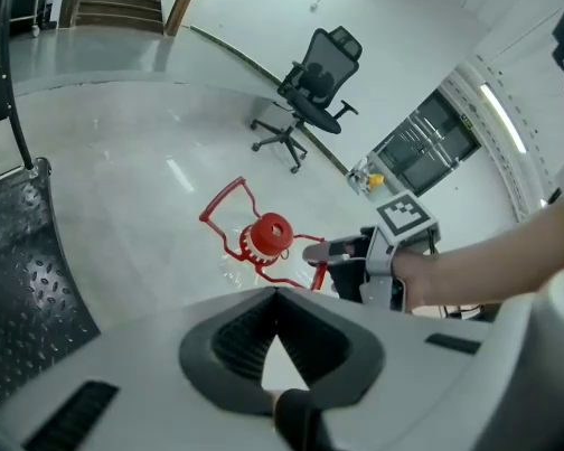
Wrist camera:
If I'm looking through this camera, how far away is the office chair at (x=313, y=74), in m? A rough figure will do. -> 1.10 metres.
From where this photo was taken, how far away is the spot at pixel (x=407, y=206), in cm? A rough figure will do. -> 19 centimetres.
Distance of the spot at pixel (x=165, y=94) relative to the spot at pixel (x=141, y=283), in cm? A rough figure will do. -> 102 centimetres.
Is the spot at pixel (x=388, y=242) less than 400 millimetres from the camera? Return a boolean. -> True
